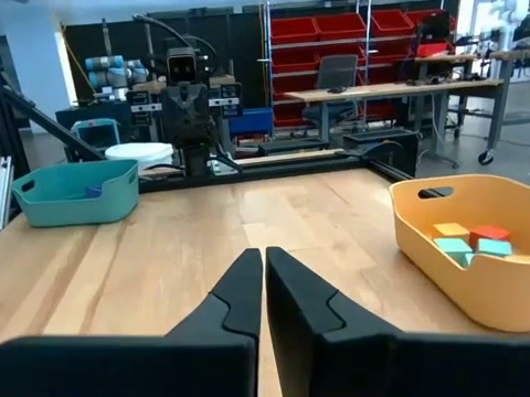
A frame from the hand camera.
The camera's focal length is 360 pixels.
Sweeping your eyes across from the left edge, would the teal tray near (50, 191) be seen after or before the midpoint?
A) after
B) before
B
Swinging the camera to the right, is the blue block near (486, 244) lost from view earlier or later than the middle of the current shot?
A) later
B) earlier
A
